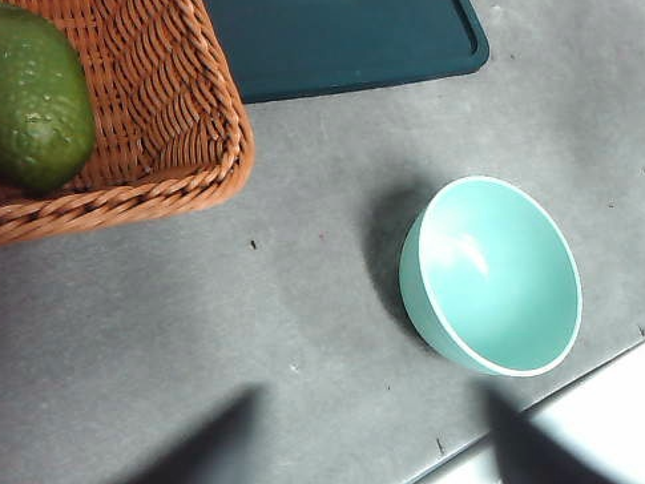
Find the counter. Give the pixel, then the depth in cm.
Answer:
(269, 331), 32.6 cm

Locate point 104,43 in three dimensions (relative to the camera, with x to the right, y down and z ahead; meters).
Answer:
(-0.115, -0.106, 0.335)

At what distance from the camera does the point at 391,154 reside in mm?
407

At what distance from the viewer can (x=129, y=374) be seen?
28.9cm

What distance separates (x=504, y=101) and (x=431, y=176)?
0.375 ft

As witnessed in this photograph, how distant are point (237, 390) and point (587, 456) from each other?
246mm

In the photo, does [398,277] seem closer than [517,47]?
Yes

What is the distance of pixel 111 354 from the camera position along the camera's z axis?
0.948 ft

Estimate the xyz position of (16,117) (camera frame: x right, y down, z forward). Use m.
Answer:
(-0.119, -0.049, 0.249)

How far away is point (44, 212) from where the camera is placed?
0.796 ft

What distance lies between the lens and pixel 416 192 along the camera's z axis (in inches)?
16.02

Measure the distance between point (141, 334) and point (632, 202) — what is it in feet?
1.381

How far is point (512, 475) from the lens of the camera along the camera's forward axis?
9.0 centimetres

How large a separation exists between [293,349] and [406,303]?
0.070 metres

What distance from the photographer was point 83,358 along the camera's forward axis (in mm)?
283

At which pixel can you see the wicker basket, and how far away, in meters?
[189,92], 0.304 meters

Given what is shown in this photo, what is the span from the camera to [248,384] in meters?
0.311

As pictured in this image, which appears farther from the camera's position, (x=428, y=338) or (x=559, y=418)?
(x=559, y=418)

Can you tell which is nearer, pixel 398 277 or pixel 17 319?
pixel 17 319
